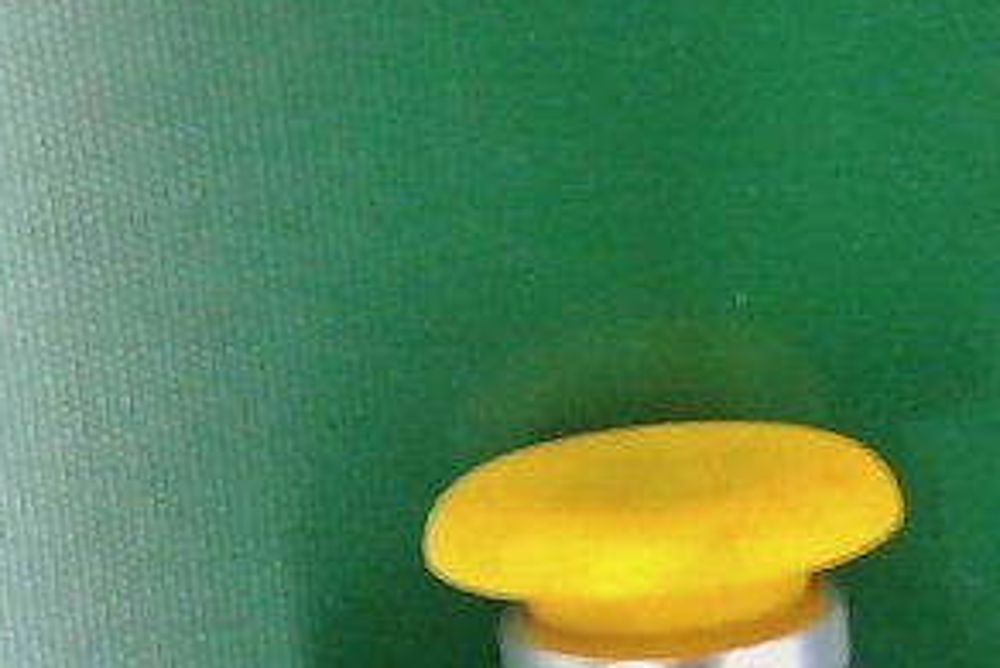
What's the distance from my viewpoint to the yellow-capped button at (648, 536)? 0.135 m.
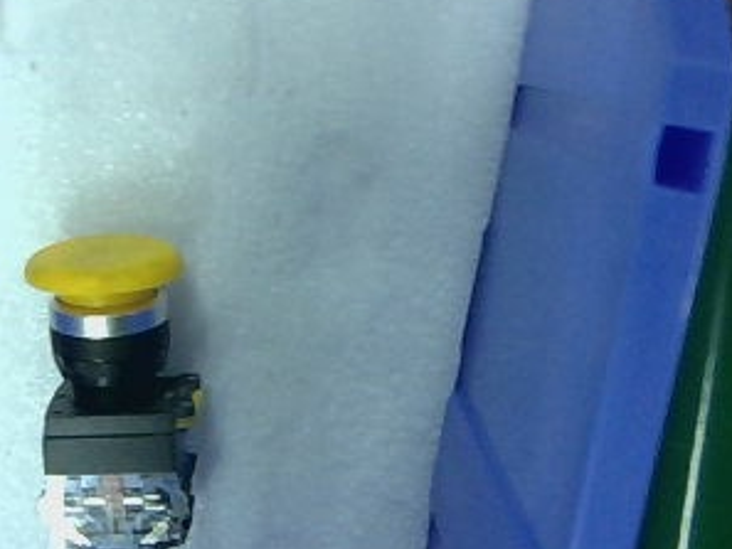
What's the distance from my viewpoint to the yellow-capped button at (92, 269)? 0.267 m.
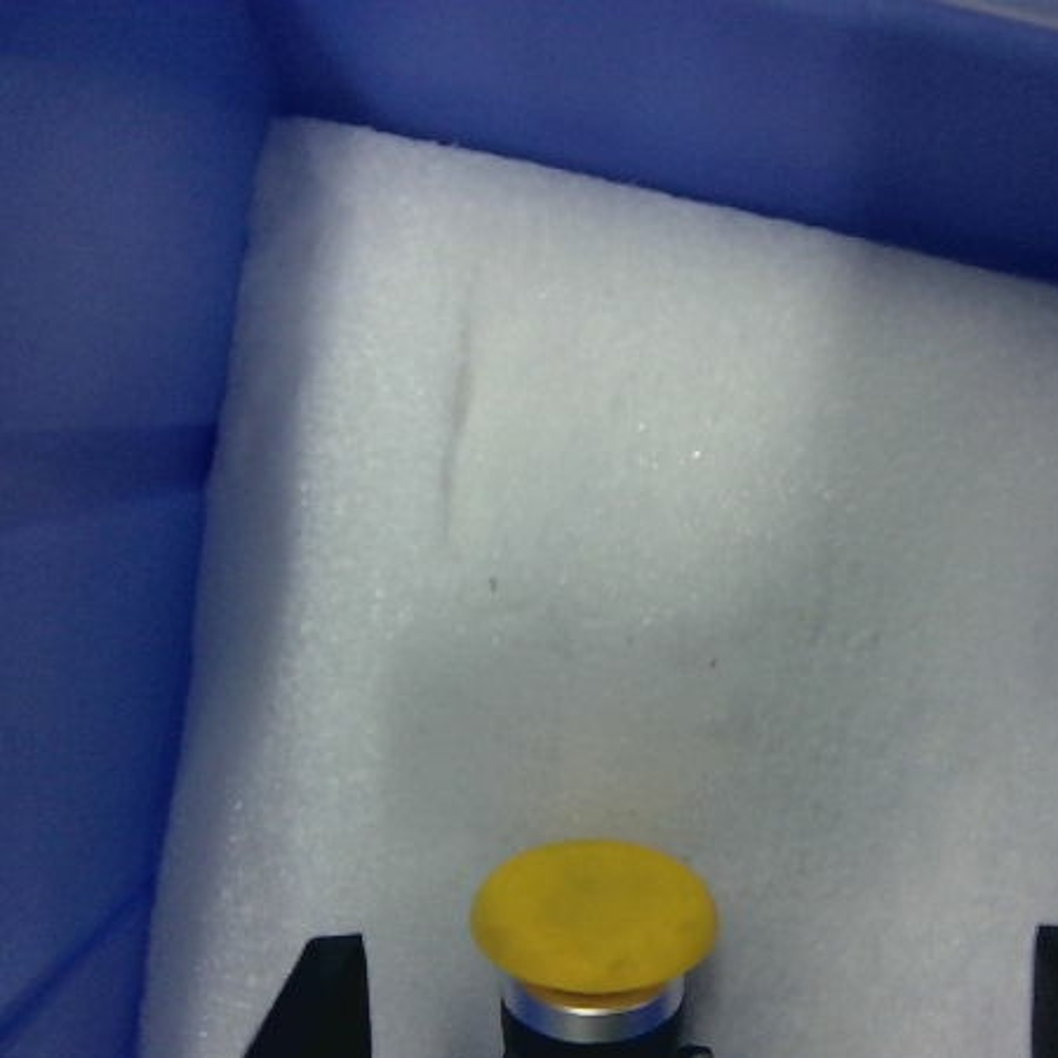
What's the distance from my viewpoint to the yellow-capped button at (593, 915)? 0.168 m.
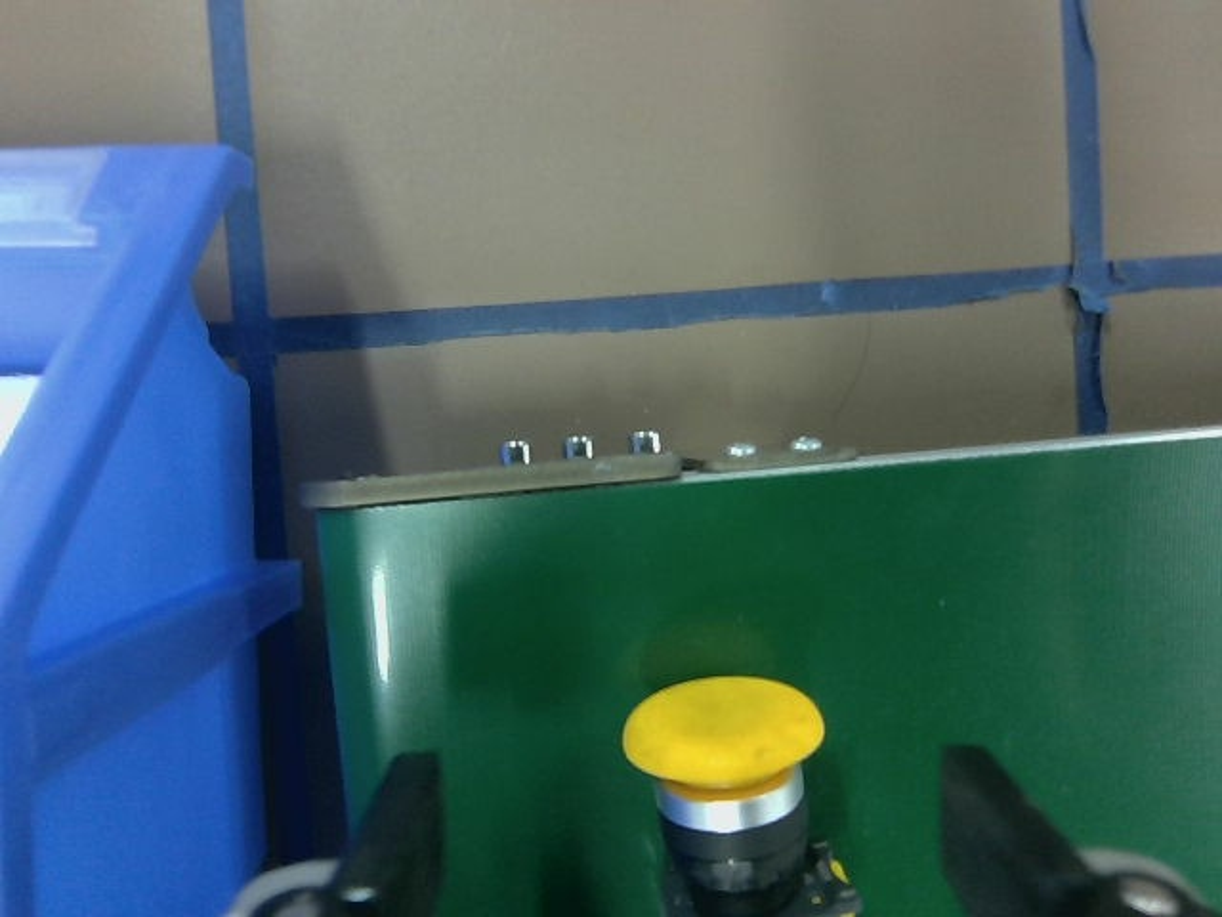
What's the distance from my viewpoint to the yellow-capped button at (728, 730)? 0.177 m.
